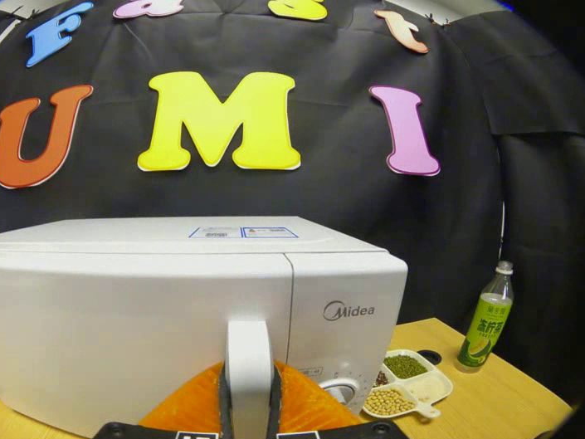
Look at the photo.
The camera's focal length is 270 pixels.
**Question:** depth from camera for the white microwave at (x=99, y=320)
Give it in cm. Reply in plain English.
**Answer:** The white microwave at (x=99, y=320) sits about 11.4 centimetres away.

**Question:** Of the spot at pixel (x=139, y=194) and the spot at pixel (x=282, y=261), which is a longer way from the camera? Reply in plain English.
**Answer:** My answer is the spot at pixel (x=139, y=194).

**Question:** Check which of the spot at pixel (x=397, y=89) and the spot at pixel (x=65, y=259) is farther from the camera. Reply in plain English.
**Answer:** The spot at pixel (x=397, y=89) is the more distant one.

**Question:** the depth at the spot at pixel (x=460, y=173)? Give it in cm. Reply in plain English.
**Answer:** It's about 66.9 centimetres away.

